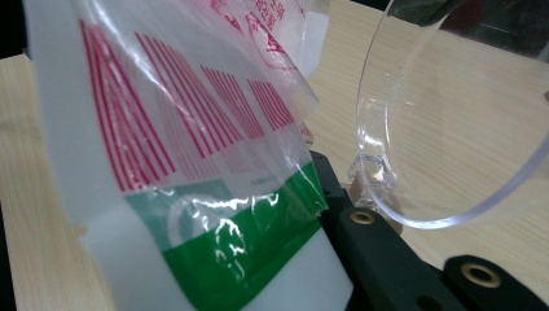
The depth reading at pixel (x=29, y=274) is 7 inches.
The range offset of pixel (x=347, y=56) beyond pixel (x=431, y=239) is 8 inches.
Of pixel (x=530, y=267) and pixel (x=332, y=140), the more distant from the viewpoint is pixel (x=332, y=140).
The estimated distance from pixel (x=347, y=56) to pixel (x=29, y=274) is 16 inches.
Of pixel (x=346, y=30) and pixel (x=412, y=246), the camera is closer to pixel (x=412, y=246).
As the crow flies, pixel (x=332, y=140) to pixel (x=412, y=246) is 5 inches.
